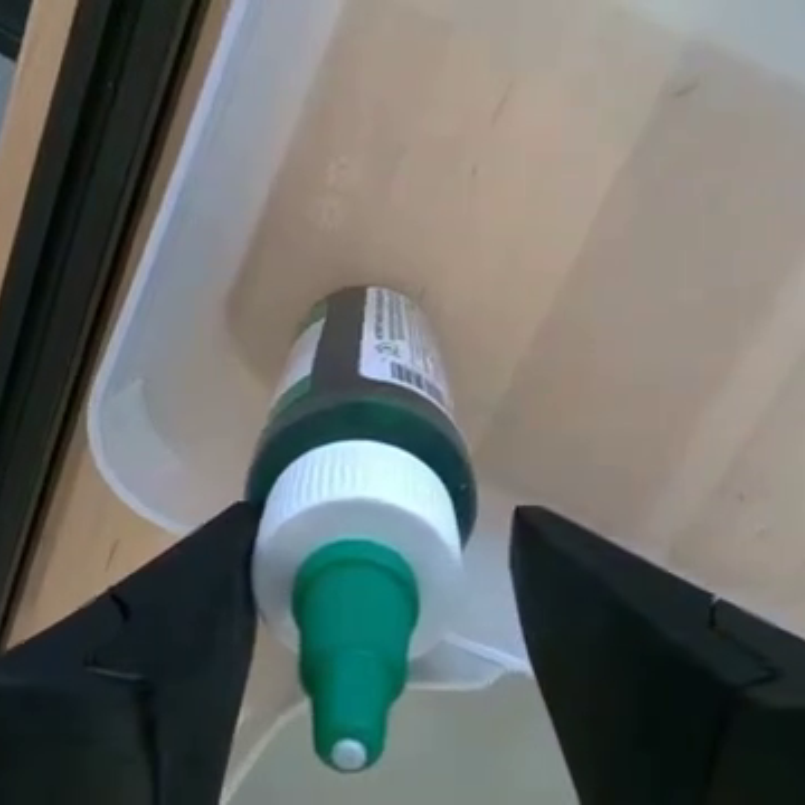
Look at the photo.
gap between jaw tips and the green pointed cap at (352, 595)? 1.2 in
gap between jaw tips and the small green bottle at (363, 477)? 1.1 in
